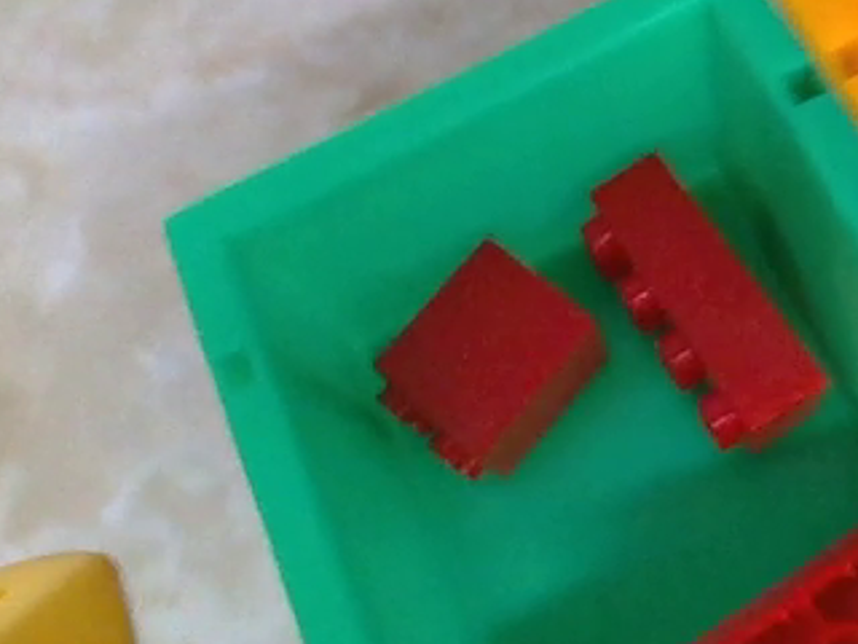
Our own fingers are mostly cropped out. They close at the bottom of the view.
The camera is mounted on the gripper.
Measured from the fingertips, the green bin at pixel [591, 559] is 15 cm away.
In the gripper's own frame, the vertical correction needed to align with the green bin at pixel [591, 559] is 10 cm down.
